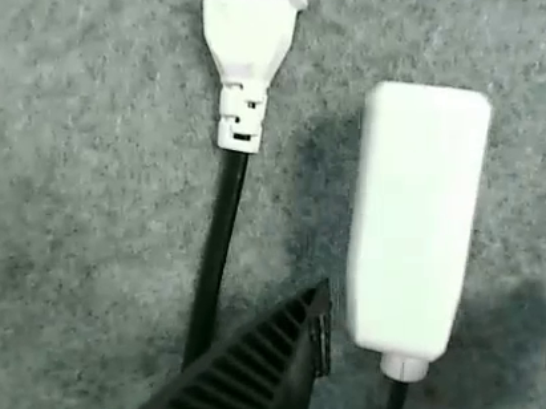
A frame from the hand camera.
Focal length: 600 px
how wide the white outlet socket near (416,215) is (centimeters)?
Somewhere near 2.2cm.
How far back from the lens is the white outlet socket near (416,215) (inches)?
It's about 4.3in away.
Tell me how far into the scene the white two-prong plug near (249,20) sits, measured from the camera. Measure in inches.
The depth is 5.3in.
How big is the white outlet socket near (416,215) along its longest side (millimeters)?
I'd say 50mm.
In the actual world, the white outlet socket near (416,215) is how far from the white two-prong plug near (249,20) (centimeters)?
approx 6.2cm
